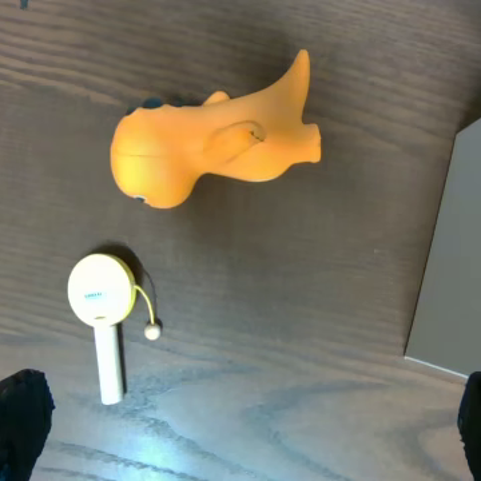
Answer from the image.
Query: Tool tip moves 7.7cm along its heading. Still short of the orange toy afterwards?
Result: yes
